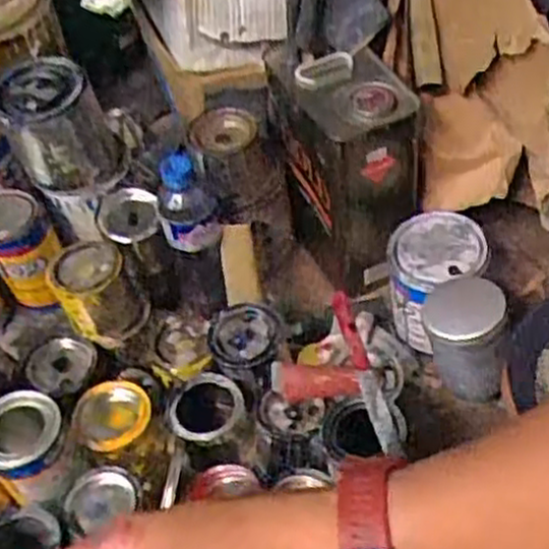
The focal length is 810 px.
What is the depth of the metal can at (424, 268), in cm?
88.6
